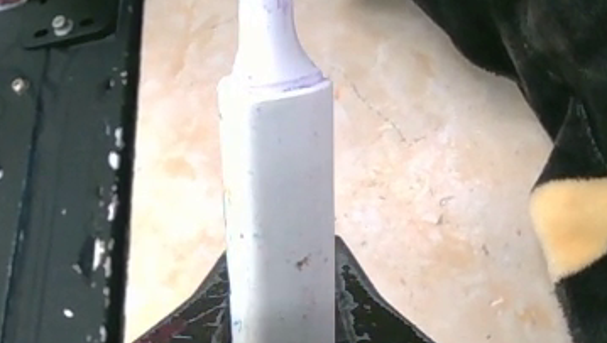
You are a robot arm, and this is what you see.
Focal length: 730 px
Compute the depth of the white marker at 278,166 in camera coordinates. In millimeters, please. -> I'd say 77 millimeters.
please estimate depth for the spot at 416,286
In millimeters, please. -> It's about 355 millimeters away.
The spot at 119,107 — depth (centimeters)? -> About 46.0 centimeters from the camera.
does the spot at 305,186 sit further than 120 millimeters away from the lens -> No.
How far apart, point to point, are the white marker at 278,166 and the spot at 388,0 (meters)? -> It's about 0.380 meters.
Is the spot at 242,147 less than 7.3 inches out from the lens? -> Yes.
